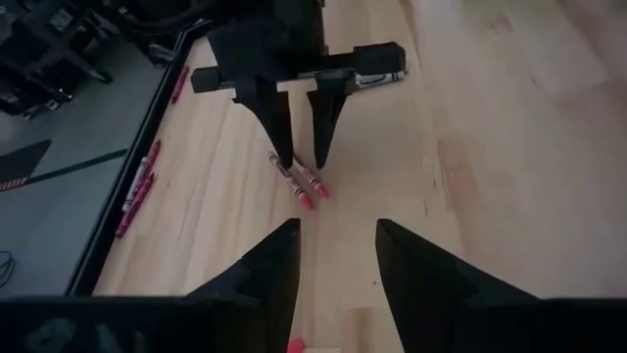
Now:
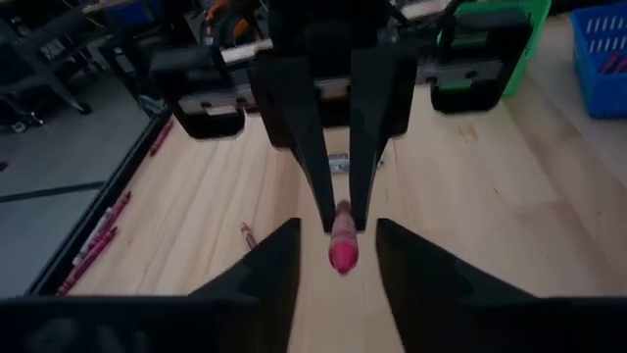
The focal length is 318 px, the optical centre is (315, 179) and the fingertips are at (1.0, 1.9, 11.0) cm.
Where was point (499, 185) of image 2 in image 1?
[537, 75]
